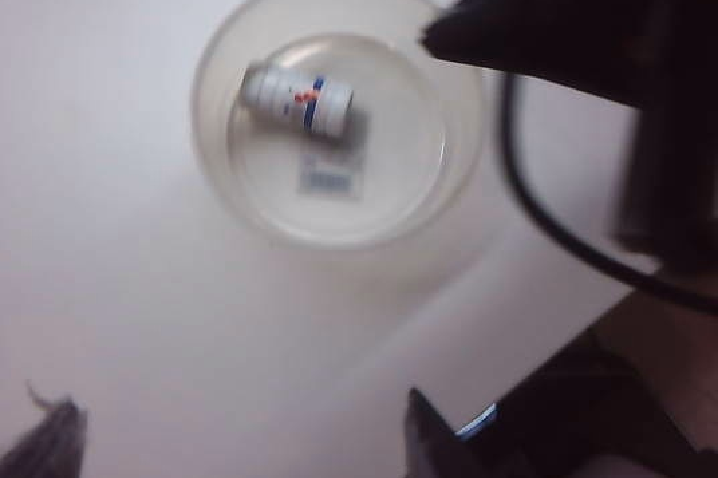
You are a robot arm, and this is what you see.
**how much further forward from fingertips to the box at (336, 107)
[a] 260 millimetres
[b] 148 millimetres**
a

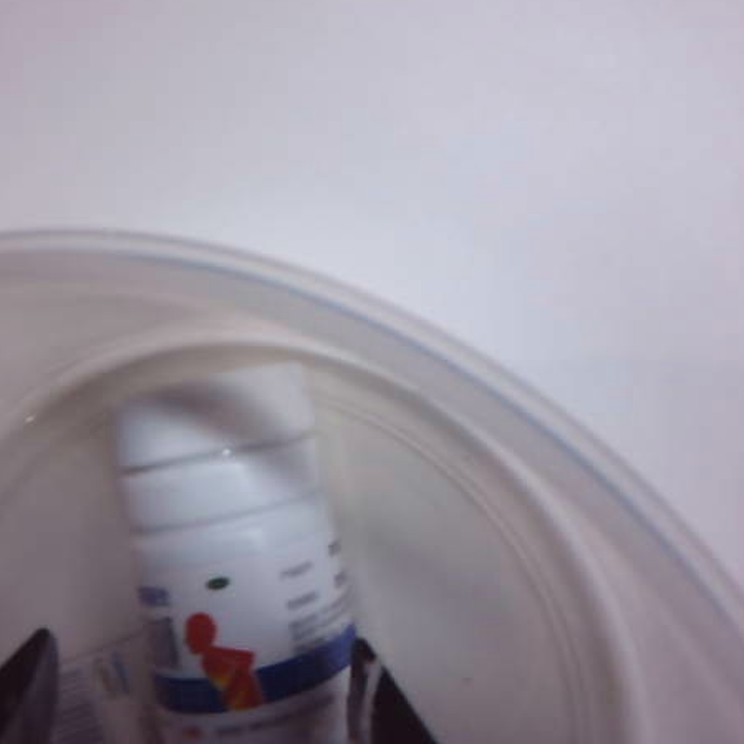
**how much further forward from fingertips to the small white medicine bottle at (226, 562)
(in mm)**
9 millimetres.

